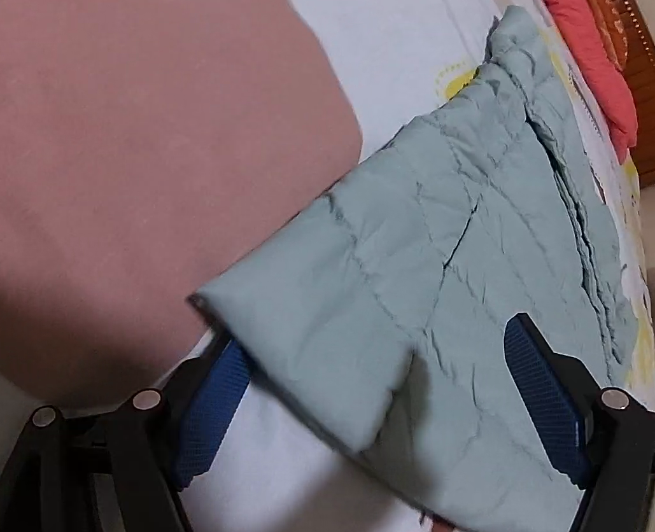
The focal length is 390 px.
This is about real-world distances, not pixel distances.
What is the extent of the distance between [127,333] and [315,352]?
0.172ft

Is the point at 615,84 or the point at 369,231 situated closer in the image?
the point at 369,231

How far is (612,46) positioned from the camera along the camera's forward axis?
100.7 centimetres

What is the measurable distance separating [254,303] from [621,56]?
164.1 cm

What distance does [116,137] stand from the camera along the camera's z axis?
0.316 feet

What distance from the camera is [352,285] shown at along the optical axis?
0.424ft

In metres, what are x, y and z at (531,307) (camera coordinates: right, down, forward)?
(0.129, 0.030, 0.228)

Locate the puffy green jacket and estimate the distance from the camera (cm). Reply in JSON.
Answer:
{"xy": [447, 255], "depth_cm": 17.0}

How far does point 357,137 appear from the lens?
16.5 cm

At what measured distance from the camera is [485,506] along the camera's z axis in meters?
0.129

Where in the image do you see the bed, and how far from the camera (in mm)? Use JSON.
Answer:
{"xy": [97, 96], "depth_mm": 92}

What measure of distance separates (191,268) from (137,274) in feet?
0.055

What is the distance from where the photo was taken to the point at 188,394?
8.0 centimetres

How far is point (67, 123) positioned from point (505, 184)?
0.237 meters

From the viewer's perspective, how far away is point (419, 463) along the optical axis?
0.123 m

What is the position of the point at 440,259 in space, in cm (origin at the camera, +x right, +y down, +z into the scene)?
(4.8, -0.3, 16.5)

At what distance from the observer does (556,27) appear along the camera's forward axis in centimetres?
94.1

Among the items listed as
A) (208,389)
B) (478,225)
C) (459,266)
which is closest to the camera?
(208,389)

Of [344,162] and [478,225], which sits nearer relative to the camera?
[344,162]
